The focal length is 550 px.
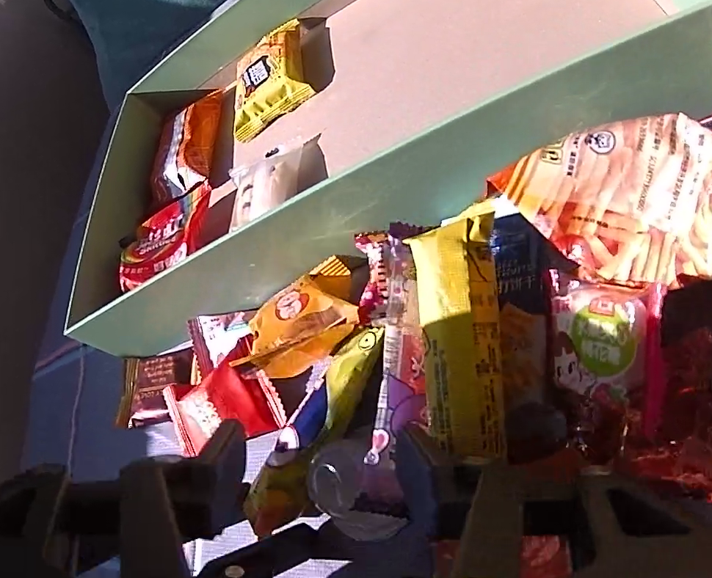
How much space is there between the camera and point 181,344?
32.0 cm

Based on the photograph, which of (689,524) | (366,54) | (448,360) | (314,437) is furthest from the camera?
(366,54)

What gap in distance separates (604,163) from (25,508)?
163 mm

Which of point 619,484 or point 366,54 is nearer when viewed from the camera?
point 619,484

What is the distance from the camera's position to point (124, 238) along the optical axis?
1.151 ft

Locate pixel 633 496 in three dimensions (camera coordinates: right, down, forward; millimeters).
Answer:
(46, 34, 77)

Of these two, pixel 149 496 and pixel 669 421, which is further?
pixel 669 421

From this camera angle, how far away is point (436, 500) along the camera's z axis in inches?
3.57

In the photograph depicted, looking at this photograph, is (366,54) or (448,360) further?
(366,54)

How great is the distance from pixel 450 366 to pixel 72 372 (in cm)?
35.1

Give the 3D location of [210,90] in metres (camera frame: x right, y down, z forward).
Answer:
(-0.121, -0.169, 0.430)

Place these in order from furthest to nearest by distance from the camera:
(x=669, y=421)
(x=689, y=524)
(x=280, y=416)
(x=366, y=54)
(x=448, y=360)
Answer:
(x=366, y=54) > (x=280, y=416) > (x=448, y=360) > (x=669, y=421) > (x=689, y=524)

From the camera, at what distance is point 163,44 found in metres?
0.578

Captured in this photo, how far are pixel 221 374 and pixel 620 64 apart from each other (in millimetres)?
216

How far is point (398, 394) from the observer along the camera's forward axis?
0.182 metres

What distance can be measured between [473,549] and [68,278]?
20.53 inches

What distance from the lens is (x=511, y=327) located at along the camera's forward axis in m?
0.183

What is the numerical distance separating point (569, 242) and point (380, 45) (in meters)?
0.225

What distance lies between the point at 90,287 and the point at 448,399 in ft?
0.854

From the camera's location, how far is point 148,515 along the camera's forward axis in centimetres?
7.1

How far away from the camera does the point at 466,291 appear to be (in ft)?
0.573

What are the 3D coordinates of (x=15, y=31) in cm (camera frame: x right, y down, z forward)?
(-84.2, -65.9, 106.7)

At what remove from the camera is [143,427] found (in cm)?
31.6
